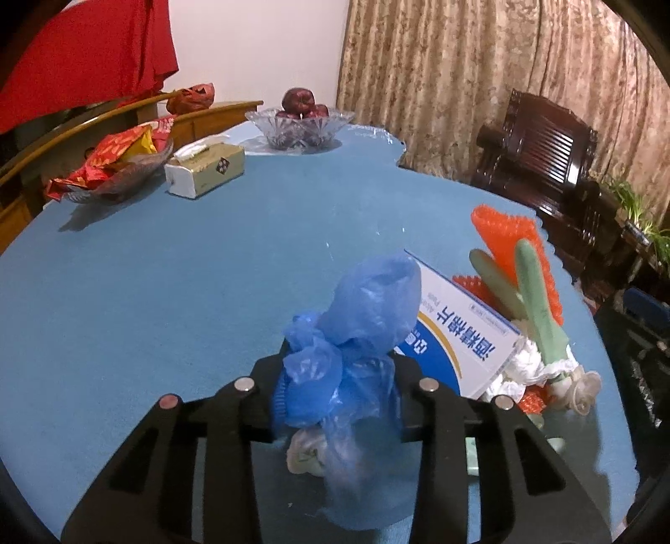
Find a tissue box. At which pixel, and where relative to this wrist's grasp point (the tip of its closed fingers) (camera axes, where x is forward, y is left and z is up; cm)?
[205, 170], offset (20.3, 20.0, 19.5)

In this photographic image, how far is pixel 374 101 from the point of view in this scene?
6.364ft

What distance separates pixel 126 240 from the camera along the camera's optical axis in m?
0.26

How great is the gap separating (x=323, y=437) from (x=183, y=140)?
4.226ft

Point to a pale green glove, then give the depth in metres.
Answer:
(536, 293), 0.121 metres

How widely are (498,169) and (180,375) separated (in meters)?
1.49

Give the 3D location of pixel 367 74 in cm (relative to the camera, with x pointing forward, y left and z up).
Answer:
(181.4, -28.1, 182.9)

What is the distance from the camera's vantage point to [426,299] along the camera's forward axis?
0.497 feet

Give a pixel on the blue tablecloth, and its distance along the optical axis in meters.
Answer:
(168,272), 0.225 meters

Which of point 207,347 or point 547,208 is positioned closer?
point 207,347

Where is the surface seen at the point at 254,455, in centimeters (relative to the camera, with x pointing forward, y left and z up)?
(11.9, 4.8, -10.7)

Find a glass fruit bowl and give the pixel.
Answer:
(300, 126)

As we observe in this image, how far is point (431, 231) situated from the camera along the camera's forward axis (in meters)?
0.32

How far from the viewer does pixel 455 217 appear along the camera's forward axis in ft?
1.16

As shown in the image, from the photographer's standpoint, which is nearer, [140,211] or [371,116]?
[140,211]

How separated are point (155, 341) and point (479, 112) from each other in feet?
7.43

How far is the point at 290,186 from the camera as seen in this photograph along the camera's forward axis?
0.38 m

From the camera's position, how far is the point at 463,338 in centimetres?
12.5

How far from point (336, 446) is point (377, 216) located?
28.9 cm

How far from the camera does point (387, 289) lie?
0.08m

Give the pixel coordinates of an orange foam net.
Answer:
[507,234]

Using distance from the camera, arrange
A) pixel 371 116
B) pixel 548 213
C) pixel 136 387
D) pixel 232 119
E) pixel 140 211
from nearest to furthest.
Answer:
1. pixel 136 387
2. pixel 140 211
3. pixel 548 213
4. pixel 232 119
5. pixel 371 116
